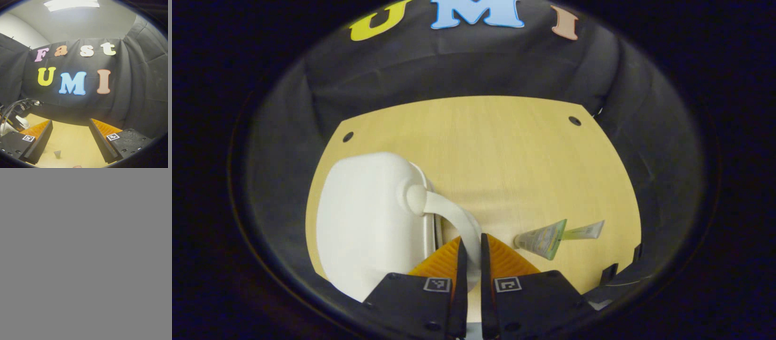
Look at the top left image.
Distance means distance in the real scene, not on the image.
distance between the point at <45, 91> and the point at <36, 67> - 0.52 metres
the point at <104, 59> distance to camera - 0.85 metres
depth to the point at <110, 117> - 0.70 metres
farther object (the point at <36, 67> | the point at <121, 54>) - the point at <36, 67>
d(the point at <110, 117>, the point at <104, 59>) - 0.76 metres
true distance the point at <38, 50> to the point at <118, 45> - 1.40 metres
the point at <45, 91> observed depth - 0.88 metres
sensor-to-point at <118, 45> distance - 0.86 metres
